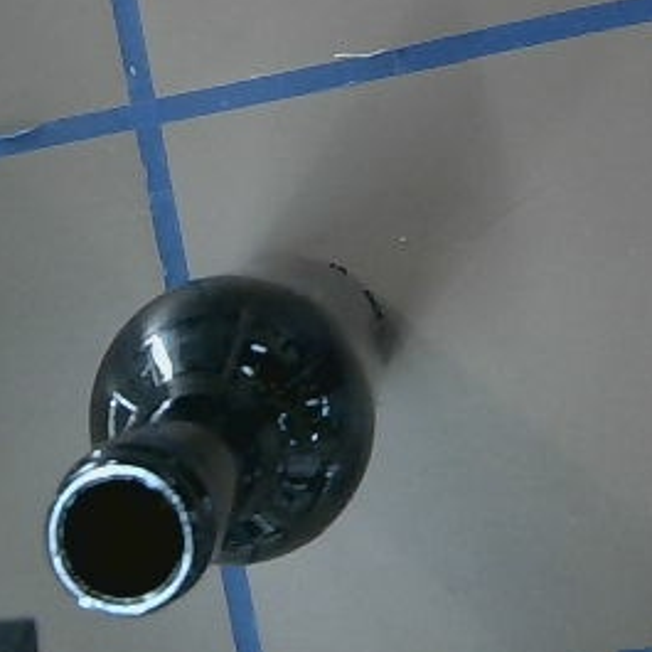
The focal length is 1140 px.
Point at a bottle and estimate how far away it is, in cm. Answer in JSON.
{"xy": [232, 389], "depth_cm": 26.4}
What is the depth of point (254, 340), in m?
0.275
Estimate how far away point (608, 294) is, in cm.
41.8
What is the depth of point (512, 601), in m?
0.426
